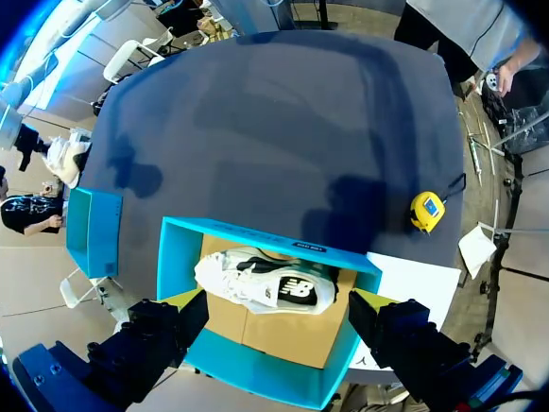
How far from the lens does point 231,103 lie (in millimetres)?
481

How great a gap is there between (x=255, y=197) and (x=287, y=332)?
311mm

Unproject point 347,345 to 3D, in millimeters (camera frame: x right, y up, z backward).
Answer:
(119, -228, -254)

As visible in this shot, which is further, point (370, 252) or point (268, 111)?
point (268, 111)

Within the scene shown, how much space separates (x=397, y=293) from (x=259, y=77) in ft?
2.071

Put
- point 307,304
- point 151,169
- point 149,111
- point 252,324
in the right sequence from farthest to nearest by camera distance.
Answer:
point 149,111 → point 151,169 → point 252,324 → point 307,304

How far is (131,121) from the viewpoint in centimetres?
62.0

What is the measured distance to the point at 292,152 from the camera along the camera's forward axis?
423 mm

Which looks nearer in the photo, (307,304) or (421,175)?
(307,304)

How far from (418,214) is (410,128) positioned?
20.6 cm

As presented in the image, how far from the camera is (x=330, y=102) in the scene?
1.350ft

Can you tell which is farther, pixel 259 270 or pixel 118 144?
pixel 118 144

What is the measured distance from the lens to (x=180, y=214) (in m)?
0.487

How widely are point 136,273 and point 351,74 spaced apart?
875 mm

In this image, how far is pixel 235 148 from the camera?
460 millimetres

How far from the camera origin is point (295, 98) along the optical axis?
43.5 cm

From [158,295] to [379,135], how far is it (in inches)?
22.51

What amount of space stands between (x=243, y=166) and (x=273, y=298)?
292 mm

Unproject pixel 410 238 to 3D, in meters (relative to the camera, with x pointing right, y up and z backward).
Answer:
(0.280, -0.064, -0.338)

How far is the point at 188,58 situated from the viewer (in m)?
0.574

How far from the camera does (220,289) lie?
0.346m

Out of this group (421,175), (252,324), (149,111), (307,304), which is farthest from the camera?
(149,111)

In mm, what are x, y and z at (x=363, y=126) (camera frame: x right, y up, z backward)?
(194, 179, -387)
